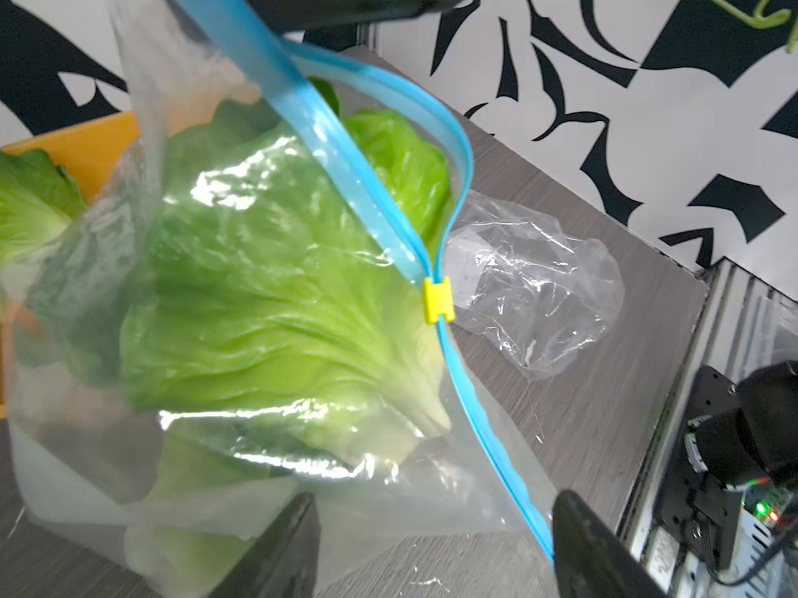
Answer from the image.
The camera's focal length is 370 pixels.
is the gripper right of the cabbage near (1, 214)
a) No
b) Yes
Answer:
b
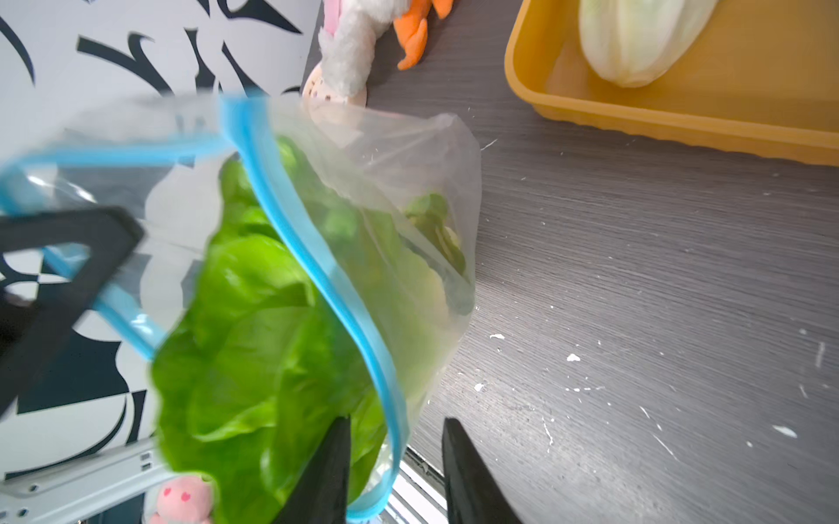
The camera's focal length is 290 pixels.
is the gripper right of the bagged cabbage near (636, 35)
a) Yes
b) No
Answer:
b
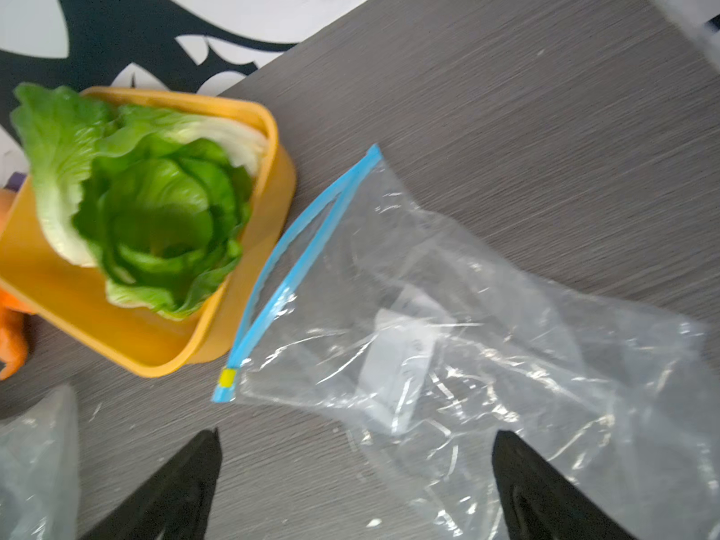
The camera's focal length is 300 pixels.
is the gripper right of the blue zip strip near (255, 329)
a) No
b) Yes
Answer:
b
